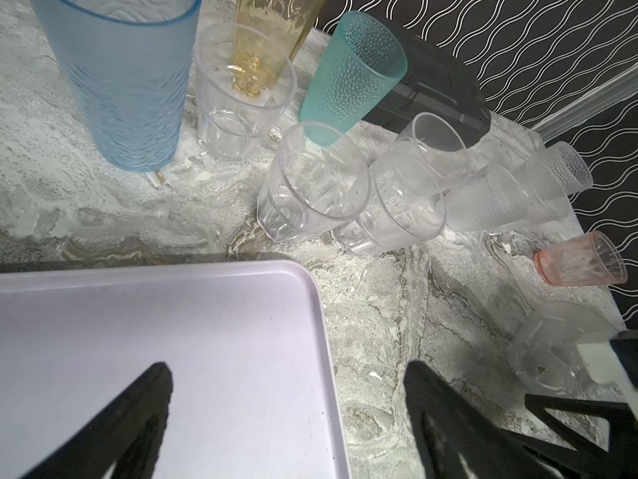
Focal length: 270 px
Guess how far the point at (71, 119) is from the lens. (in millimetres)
Roughly 205 millimetres.
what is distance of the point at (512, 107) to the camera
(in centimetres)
Roughly 68 centimetres.
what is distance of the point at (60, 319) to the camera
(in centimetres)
Roughly 17 centimetres.
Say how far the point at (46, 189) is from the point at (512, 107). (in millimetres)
Roughly 867 millimetres.
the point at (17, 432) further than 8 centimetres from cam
Yep.
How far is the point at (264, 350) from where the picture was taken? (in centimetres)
Roughly 23 centimetres.
